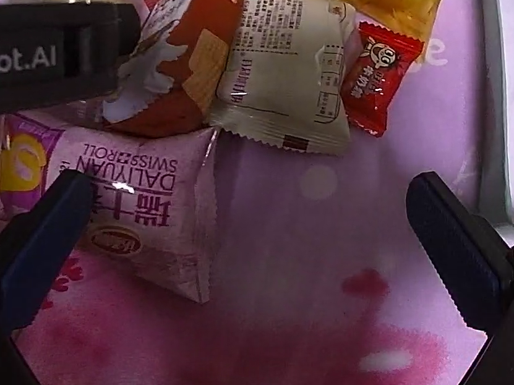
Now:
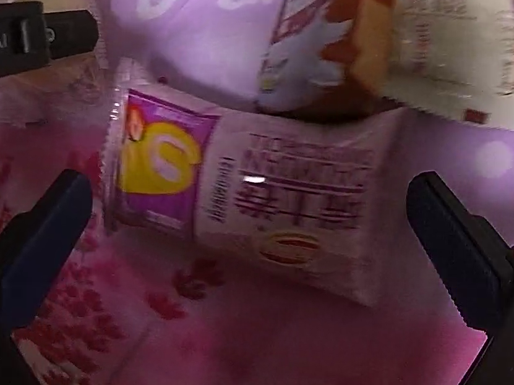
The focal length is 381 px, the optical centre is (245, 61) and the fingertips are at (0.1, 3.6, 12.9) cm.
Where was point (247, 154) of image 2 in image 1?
[79, 159]
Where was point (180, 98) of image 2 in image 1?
[40, 115]
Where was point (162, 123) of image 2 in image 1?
[23, 134]
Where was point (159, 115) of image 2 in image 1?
[22, 128]
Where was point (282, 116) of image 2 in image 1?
[109, 130]
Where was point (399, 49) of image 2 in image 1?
[223, 80]
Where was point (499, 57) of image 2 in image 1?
[318, 89]
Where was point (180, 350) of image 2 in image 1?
[52, 336]
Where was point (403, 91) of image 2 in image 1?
[221, 118]
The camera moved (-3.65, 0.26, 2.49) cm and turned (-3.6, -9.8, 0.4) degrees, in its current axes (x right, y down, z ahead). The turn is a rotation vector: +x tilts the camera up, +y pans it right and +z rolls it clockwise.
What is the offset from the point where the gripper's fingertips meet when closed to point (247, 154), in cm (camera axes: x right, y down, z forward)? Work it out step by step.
In image 1: (79, 159)
Lens distortion: too large to triangulate
Estimated depth ≈ 10.2 cm
Right of the camera = (x − centre x) × depth ÷ focal length = (247 − 245) × 10.2 ÷ 381 = 0.1 cm
Down from the camera = (y − centre y) × depth ÷ focal length = (154 − 61) × 10.2 ÷ 381 = 2.5 cm
From the fingertips = (right, down, depth) − fingertips = (0.1, 2.5, 10.2) − (0.1, 3.6, 12.9) = (0.0, -1.1, -2.7) cm
If I closed now, would that point be between the fingertips? maybe
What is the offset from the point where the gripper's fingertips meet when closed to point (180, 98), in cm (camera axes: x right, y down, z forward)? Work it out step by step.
In image 1: (40, 115)
Lens distortion: too large to triangulate
Estimated depth ≈ 11.8 cm
Right of the camera = (x − centre x) × depth ÷ focal length = (180 − 245) × 11.8 ÷ 381 = -2.0 cm
Down from the camera = (y − centre y) × depth ÷ focal length = (98 − 61) × 11.8 ÷ 381 = 1.1 cm
From the fingertips = (right, down, depth) − fingertips = (-2.0, 1.1, 11.8) − (0.1, 3.6, 12.9) = (-2.1, -2.5, -1.1) cm
If I closed now, would that point be between the fingertips? no
